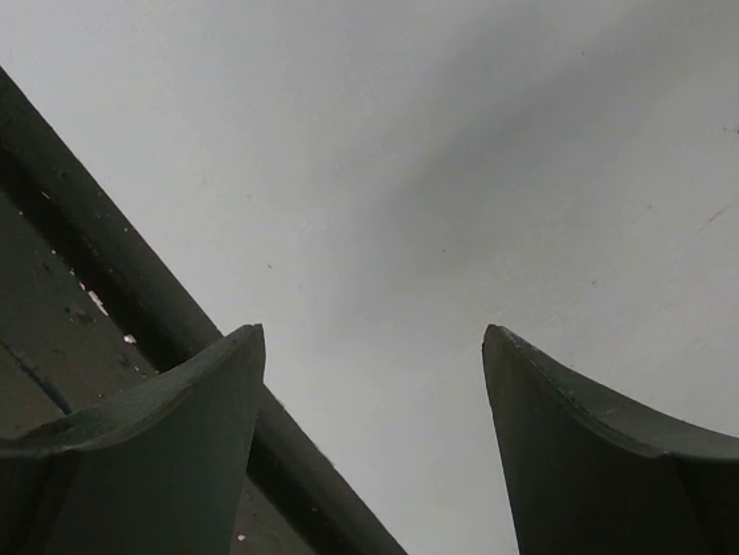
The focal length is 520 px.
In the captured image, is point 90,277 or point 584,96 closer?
point 584,96

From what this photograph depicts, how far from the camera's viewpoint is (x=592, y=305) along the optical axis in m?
0.24

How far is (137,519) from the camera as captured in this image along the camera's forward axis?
0.240ft

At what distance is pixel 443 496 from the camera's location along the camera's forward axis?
0.28 m

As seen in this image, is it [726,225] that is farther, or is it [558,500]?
[726,225]

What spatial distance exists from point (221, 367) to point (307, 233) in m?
0.14

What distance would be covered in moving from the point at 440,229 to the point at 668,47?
0.12 meters

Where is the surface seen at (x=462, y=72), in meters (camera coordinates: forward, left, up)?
(0.221, -0.040, 0.088)

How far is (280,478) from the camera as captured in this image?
294 millimetres

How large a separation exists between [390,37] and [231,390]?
170 mm

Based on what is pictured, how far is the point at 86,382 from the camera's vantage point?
285mm

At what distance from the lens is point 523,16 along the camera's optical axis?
0.698 ft

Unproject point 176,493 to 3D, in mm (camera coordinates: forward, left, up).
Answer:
(88, 33, -37)

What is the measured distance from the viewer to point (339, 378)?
0.27 m

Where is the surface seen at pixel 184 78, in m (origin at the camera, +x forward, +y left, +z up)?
(0.238, 0.085, 0.092)

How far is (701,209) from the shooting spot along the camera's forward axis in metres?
0.22

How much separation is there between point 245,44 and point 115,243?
4.87 inches

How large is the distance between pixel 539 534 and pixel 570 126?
17.6cm

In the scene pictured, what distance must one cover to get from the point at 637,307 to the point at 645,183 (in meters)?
0.06

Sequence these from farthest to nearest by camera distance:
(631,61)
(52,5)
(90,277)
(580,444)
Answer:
(90,277) → (52,5) → (631,61) → (580,444)

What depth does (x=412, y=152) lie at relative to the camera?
0.23 meters

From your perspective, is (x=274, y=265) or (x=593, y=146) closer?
(x=593, y=146)

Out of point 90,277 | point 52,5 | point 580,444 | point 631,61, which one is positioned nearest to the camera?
point 580,444
